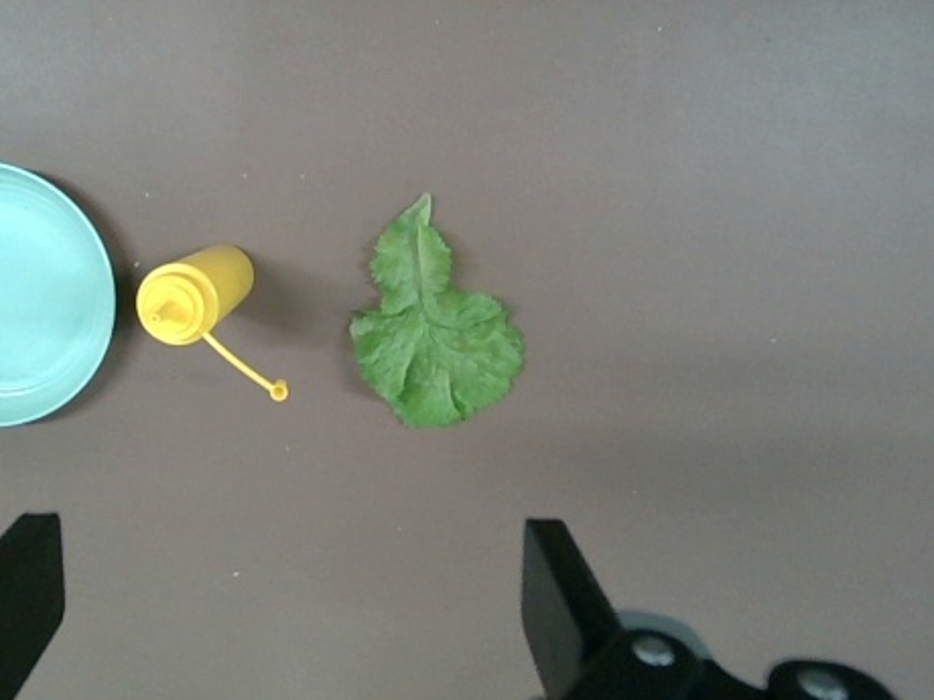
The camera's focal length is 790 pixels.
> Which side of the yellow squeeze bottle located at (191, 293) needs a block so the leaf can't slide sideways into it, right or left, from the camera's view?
right
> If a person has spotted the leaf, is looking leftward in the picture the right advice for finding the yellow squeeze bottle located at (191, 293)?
yes
